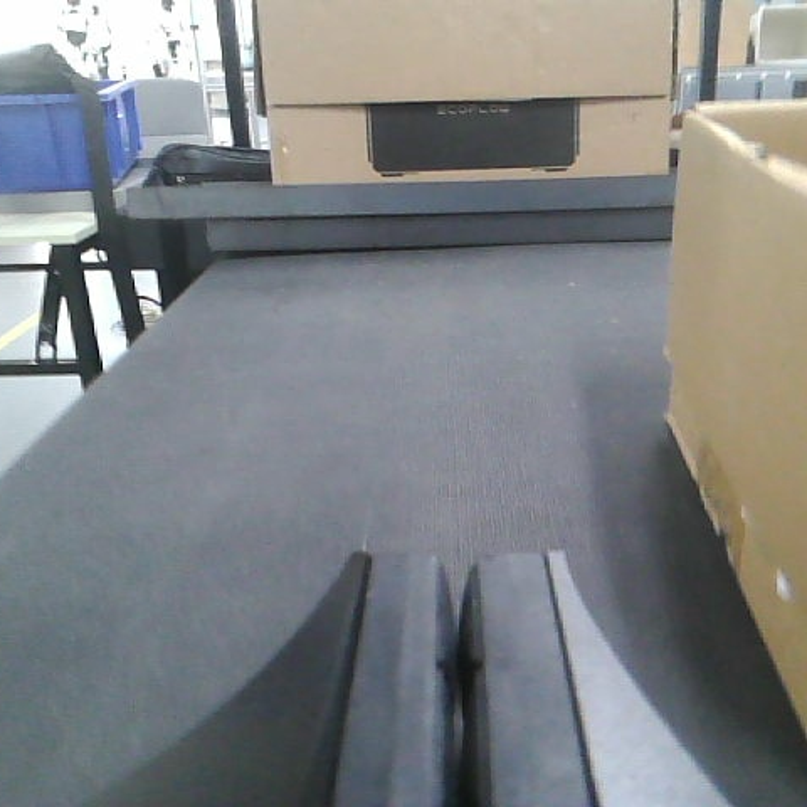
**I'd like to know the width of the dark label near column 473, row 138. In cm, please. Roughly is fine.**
8 centimetres

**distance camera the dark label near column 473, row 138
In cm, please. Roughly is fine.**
97 centimetres

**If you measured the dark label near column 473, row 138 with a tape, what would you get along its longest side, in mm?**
242 millimetres

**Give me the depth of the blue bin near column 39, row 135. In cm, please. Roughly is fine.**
144 centimetres

